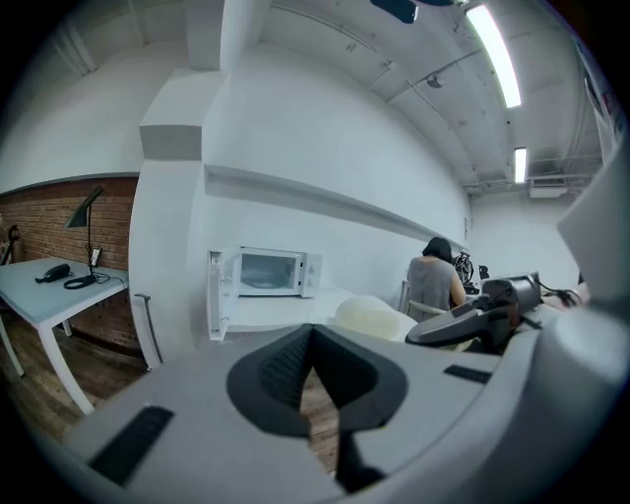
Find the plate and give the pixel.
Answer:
[375,316]

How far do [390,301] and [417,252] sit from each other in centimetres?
84.1

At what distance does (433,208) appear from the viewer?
5.876ft

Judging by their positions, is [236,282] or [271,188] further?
[271,188]

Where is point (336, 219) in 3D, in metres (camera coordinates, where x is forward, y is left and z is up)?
(1.252, -0.178, 0.288)

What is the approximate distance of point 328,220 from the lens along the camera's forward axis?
48.02 inches

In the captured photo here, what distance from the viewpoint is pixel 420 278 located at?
1.095 m

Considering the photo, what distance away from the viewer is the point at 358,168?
113.8 centimetres

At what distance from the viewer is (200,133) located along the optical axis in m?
0.524

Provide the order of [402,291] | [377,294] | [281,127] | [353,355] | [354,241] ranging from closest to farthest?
1. [353,355]
2. [281,127]
3. [354,241]
4. [377,294]
5. [402,291]

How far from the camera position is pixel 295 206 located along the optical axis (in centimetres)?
109.1

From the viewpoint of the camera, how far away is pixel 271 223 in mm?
1024

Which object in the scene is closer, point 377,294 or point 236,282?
point 236,282

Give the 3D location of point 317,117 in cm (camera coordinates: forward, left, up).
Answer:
(95.5, -1.6, 109.0)

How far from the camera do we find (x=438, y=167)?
193.9 cm

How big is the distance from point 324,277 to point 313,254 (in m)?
0.508

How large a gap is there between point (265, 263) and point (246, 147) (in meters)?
0.762

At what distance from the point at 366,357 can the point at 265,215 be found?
3.489ft
